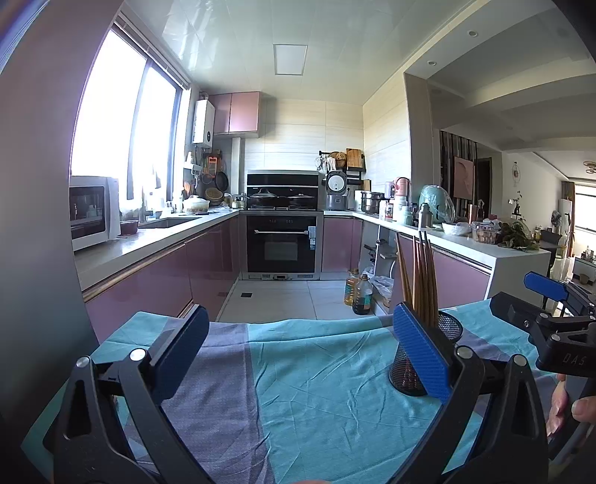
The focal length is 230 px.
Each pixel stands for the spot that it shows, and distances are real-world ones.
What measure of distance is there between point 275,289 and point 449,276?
1.778m

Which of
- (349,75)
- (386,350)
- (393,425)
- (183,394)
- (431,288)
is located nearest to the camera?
(393,425)

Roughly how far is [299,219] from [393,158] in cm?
119.0

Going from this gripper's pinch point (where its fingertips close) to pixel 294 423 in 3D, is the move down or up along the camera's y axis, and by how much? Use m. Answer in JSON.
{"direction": "down", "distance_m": 0.184}

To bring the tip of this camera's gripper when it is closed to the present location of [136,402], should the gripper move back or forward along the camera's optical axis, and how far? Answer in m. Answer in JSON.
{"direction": "back", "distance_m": 0.090}

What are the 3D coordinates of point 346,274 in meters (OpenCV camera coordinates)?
(0.546, 0.399, 2.646)

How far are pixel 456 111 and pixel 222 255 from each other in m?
3.289

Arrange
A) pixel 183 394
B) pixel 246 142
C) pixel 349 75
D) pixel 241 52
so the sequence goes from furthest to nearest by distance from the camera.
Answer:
pixel 246 142, pixel 349 75, pixel 241 52, pixel 183 394

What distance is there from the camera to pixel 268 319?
5.804 ft

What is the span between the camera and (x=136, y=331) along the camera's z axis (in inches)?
14.11

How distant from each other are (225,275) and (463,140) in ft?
13.270

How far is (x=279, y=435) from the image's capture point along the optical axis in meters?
0.190

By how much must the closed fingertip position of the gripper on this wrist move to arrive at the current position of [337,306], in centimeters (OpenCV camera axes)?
(34.0, 57.3, 189.4)

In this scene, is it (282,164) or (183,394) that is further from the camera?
(282,164)

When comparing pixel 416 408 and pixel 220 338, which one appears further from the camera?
pixel 220 338

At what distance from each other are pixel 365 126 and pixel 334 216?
1.400 m

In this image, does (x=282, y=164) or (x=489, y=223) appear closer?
(x=489, y=223)

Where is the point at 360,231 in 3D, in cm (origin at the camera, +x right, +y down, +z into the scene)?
(63.7, -9.4, 237.2)

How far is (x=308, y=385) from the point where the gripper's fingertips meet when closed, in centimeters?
22.6

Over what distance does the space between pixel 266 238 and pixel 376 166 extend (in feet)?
4.967

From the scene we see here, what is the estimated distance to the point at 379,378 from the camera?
0.286 m

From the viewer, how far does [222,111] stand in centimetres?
238.0

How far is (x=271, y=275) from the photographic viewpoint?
257.7cm

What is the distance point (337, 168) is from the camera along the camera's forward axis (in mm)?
2855

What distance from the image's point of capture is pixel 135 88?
3.642 feet

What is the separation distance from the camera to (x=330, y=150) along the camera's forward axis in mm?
2850

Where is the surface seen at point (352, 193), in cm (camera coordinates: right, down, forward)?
(67.3, -61.6, 287.6)
